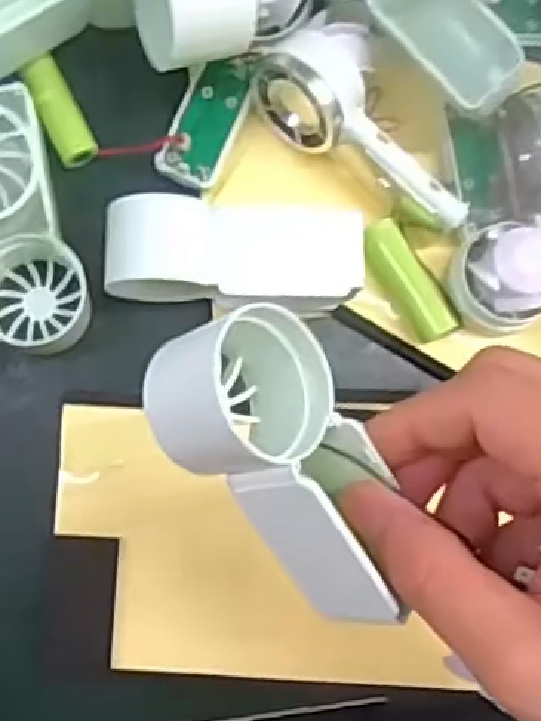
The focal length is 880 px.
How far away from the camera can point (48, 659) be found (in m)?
0.337

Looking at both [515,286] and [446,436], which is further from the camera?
[515,286]

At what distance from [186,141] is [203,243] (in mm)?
46

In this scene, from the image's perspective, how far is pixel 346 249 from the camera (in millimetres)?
333

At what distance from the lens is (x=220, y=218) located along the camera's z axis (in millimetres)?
332

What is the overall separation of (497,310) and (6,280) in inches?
7.35

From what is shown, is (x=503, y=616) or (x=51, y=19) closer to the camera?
(x=503, y=616)

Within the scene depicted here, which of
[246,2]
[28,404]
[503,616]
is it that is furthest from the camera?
[28,404]

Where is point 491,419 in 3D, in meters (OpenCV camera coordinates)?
(0.053, 0.015, 0.216)

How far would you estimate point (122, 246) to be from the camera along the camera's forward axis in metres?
0.326

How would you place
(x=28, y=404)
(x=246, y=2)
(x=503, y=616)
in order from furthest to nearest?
1. (x=28, y=404)
2. (x=246, y=2)
3. (x=503, y=616)

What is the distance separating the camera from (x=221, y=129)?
1.155 feet

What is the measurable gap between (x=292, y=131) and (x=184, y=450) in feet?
0.544

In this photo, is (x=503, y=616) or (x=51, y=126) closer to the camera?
(x=503, y=616)

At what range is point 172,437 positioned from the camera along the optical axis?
0.233m

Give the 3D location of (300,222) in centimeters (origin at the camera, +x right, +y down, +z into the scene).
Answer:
(1.0, -5.0, 33.6)

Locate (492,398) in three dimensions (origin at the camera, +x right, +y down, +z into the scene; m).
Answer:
(0.054, 0.010, 0.220)

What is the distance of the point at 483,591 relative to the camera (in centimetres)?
21.6

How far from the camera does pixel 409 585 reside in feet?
0.737

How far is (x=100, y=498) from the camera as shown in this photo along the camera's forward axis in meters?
0.339

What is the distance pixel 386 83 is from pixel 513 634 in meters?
0.231

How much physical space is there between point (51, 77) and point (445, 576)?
24.2 centimetres
